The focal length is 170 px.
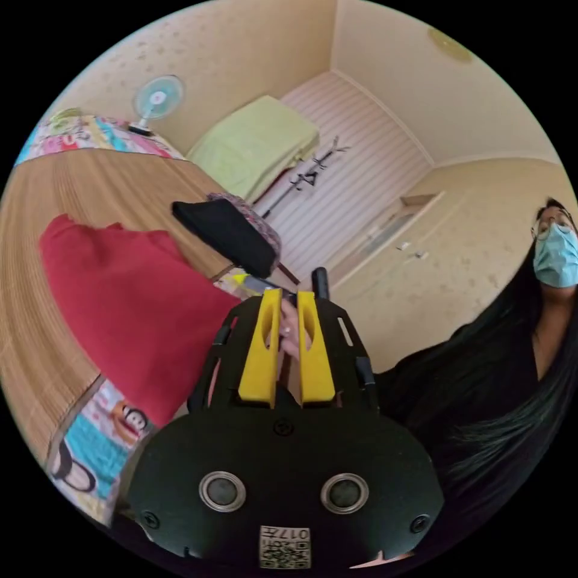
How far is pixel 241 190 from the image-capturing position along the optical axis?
141.1 centimetres

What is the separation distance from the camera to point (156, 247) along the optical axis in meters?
0.302

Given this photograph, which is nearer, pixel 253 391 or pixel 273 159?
pixel 253 391

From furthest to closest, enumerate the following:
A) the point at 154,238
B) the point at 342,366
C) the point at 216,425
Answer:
the point at 154,238, the point at 342,366, the point at 216,425

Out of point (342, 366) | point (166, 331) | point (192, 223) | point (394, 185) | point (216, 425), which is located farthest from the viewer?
point (394, 185)

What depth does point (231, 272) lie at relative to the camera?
49.2 centimetres

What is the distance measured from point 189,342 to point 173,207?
0.443 m

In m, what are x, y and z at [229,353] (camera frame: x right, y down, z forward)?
(-0.030, 0.028, 0.075)

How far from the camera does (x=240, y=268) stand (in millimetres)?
527

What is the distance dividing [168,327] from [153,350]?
46 mm

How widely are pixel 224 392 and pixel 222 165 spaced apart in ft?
6.251

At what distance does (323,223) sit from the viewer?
2.046m

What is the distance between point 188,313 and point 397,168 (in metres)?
2.776

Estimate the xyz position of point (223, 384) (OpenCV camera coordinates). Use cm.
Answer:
(-2.9, 3.8, 6.2)

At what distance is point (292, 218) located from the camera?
1969mm

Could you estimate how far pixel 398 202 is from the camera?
6.304ft

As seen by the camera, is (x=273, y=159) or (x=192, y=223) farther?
(x=273, y=159)

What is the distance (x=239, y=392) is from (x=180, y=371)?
0.732ft

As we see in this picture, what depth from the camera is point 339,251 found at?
2290 mm

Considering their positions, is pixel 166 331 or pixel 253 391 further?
pixel 166 331

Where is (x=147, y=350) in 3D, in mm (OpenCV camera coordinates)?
(-204, 79, 180)

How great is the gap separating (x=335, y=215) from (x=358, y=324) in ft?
5.061

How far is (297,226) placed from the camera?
2.046m
